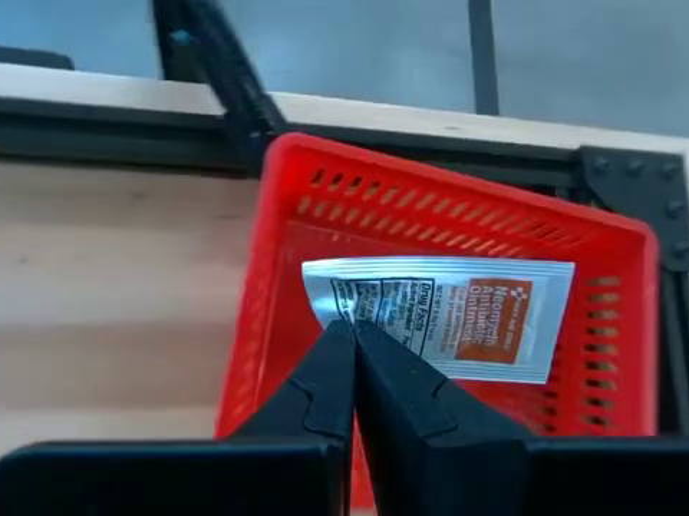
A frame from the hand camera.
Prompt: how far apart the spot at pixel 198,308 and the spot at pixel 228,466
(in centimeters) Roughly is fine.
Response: 18 centimeters

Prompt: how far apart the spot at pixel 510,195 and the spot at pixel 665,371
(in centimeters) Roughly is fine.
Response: 13 centimeters

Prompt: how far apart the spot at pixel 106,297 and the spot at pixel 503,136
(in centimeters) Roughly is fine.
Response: 20 centimeters

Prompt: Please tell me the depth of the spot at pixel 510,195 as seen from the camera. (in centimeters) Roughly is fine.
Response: 19 centimeters

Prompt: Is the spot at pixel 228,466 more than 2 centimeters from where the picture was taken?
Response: yes

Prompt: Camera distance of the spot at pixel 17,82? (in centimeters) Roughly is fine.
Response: 19 centimeters

